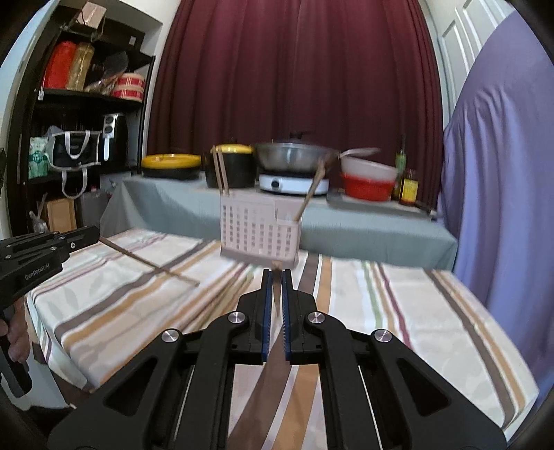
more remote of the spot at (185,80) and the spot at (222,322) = spot at (185,80)
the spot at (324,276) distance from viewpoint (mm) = 435
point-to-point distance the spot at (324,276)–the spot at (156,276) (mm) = 347
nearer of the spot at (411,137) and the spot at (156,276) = spot at (156,276)
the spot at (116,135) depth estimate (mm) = 843
